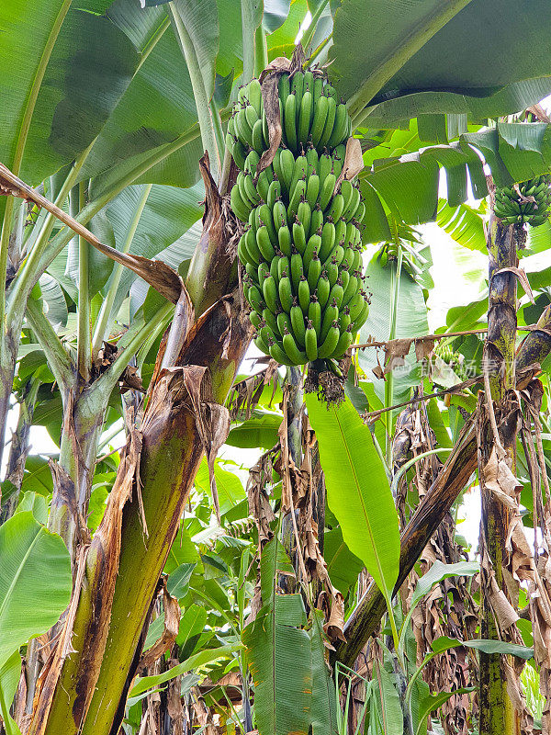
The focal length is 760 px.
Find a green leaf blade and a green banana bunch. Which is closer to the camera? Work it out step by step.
Green leaf blade: pixel (357, 489), depth ≈ 271.7 cm
Green banana bunch: pixel (299, 225), depth ≈ 198.6 cm
Depths: 198.6 < 271.7
Answer: green banana bunch
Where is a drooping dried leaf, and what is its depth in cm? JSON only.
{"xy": [270, 118], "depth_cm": 203.1}
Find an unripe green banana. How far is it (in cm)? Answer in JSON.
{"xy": [290, 121], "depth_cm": 207.0}
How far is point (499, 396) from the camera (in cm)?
283.4
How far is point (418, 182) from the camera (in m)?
3.344
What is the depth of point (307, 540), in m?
2.851
